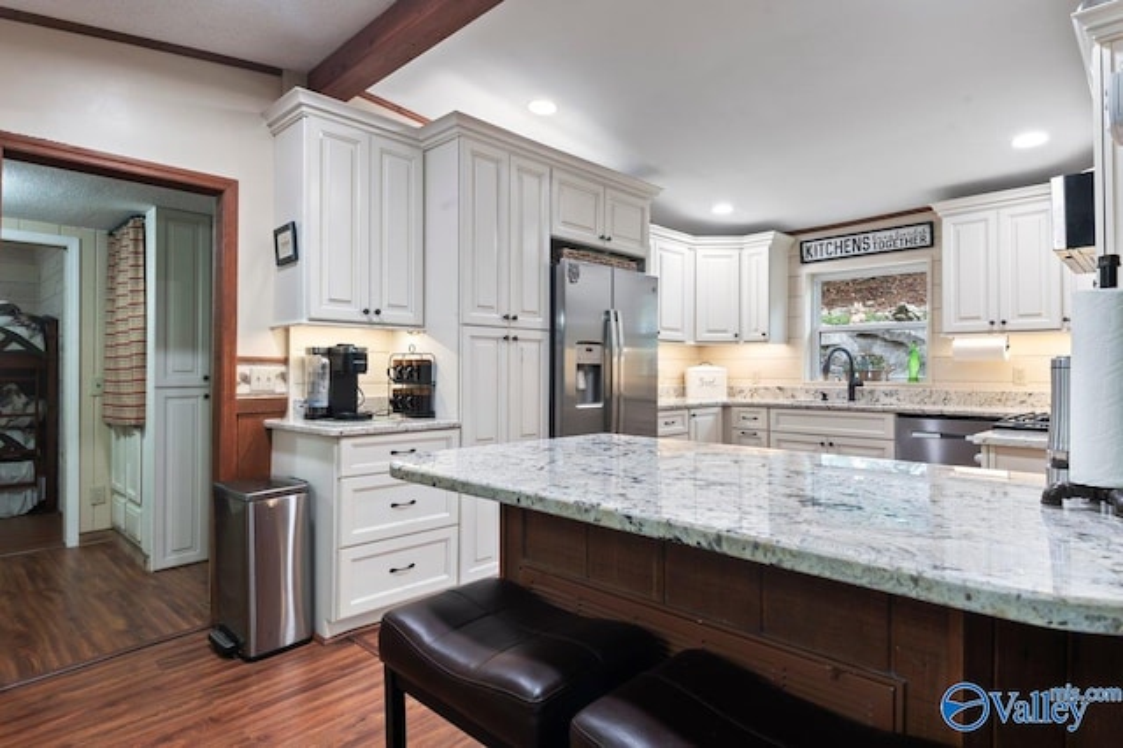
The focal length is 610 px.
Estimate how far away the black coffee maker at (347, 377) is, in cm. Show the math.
Edge pixels: (347, 344), (347, 419)
Physical size ≈ 36.1 cm
Size in the image = 419 - 344 = 75 px
Distance from the camera = focal length · physical size / size in the image = 610 · 36.1 / 75 = 293.6 cm
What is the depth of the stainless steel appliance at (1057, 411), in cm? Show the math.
Edge pixels: (1059, 355), (1058, 482)
Physical size ≈ 22.4 cm
Size in the image = √((1059 - 1058)² + (482 - 355)²) = 127 px
Distance from the camera = focal length · physical size / size in the image = 610 · 22.4 / 127 = 107.6 cm
